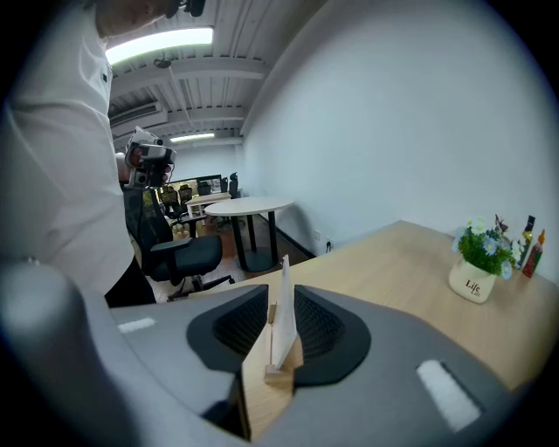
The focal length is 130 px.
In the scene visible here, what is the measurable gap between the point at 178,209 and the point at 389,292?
4.538m

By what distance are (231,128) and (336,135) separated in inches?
202.18

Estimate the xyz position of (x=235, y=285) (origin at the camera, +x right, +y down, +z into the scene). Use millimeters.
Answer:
(-104, 149, 280)

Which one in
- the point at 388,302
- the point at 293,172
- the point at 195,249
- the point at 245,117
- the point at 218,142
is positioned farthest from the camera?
the point at 218,142

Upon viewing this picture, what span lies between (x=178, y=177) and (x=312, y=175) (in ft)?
17.013

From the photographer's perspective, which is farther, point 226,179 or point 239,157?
point 239,157

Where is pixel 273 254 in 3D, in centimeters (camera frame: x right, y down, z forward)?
(-8.0, 42.0, 162.7)

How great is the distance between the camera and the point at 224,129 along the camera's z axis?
431.1 cm

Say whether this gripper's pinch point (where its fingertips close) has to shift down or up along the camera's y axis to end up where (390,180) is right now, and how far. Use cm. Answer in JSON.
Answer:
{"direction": "up", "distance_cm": 29.4}

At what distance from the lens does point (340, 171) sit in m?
0.960

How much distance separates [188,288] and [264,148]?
2.543 meters

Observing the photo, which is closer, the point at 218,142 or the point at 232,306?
the point at 232,306

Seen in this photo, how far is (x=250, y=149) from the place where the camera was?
11.159ft

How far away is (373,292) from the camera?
0.227m

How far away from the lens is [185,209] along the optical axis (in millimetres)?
3489

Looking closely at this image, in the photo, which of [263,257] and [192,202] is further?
[192,202]

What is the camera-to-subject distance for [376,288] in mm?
233

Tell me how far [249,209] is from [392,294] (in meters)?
1.029

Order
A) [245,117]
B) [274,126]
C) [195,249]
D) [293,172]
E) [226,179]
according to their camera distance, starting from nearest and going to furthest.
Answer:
[195,249] → [293,172] → [274,126] → [245,117] → [226,179]

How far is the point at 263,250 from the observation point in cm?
192.2

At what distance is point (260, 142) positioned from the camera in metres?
2.524

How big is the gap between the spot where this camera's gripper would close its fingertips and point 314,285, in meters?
0.206

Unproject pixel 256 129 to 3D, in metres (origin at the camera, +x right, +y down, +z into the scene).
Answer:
(-0.543, -2.097, 2.631)

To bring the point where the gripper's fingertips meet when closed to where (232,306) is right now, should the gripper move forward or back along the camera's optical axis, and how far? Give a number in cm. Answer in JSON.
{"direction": "back", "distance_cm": 4.1}

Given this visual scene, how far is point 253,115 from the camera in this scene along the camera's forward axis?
263.6 cm

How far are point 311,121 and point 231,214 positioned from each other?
1.161 meters

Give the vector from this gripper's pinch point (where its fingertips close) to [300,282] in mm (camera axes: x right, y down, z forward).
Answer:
(55, 87, 177)
